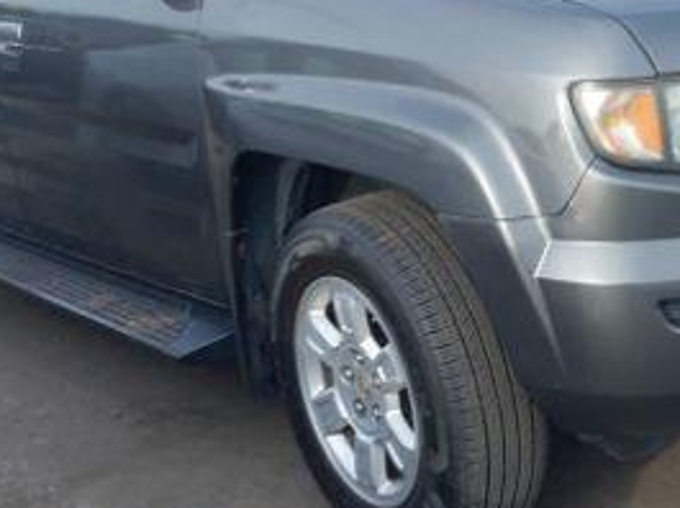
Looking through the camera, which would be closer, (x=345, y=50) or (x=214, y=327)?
(x=345, y=50)

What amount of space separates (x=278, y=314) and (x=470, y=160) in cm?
81

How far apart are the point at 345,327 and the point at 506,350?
511 millimetres

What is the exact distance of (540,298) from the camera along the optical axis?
2680 millimetres

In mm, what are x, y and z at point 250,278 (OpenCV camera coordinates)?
(-215, 57, 3611)

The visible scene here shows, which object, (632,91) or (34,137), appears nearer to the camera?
(632,91)

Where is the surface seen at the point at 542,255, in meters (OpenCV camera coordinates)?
(0.37, 0.00, 2.66)

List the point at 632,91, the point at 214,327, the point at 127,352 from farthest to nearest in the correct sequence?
the point at 127,352
the point at 214,327
the point at 632,91

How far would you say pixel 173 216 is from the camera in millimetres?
3760

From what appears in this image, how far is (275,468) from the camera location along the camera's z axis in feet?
12.7

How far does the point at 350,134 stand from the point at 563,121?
542 millimetres

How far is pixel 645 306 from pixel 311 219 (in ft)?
2.81

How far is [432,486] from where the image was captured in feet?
9.99

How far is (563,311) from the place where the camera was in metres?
2.65

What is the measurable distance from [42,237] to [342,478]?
5.41 ft

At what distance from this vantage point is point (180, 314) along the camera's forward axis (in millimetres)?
3932

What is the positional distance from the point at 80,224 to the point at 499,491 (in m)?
1.73

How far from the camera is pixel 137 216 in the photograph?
12.9 ft

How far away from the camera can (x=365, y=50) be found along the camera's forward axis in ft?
9.84

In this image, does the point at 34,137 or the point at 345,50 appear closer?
the point at 345,50

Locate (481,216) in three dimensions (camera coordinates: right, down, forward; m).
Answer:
(0.26, -0.07, 2.73)

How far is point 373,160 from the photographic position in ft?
9.71

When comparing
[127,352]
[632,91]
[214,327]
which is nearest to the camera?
[632,91]
